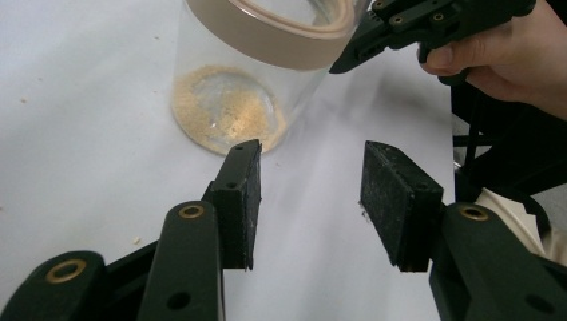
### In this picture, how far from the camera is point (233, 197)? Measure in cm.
7.5 cm

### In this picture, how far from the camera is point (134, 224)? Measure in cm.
14.0 cm

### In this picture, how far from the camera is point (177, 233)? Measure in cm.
6.4 cm

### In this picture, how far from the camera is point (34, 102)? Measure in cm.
15.1 cm

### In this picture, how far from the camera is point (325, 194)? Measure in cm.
19.2 cm

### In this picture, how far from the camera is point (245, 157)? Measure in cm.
9.4 cm

